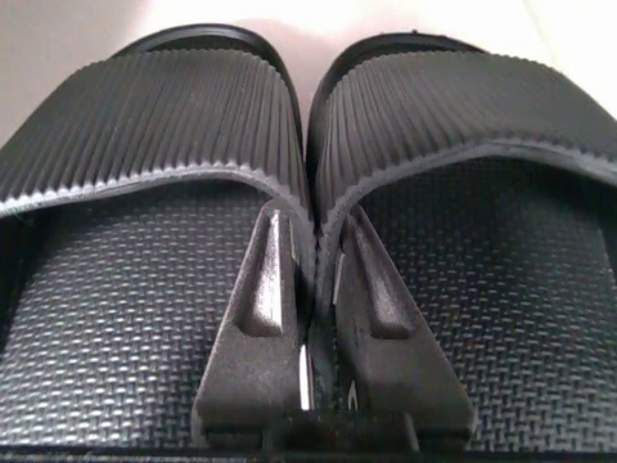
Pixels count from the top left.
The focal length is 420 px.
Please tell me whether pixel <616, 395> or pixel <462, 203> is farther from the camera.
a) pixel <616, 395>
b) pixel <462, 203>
b
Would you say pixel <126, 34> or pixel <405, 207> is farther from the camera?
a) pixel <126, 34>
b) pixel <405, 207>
a
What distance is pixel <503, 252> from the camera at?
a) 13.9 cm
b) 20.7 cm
a
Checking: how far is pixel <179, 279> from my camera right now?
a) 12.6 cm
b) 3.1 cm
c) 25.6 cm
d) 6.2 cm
a
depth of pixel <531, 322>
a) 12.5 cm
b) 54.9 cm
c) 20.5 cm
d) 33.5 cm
a
